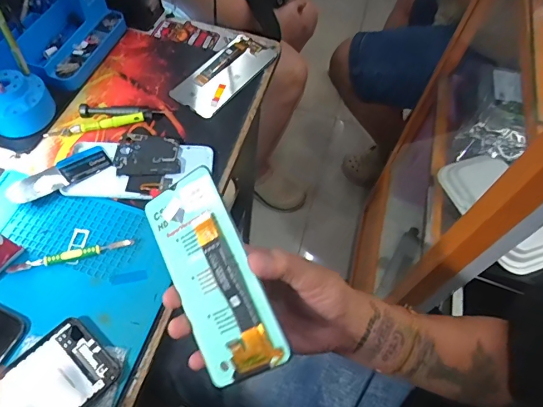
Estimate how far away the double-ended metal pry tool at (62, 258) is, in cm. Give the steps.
Edge pixels: (7, 268), (134, 243)
Actual size across the view: about 13.2 cm
Apparent size = sqrt((134 - 7)^2 + (268 - 243)^2) = 129 px
Focal length: about 420 px
Depth = focal length * actual size / apparent size = 420 * 13.2 / 129 = 43.0 cm
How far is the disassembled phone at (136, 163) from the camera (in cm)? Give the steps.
Edge pixels: (71, 154), (213, 161)
Actual size across the view: about 16.6 cm
Apparent size = sqrt((213 - 71)^2 + (161 - 154)^2) = 142 px
Depth = focal length * actual size / apparent size = 420 * 16.6 / 142 = 49.1 cm
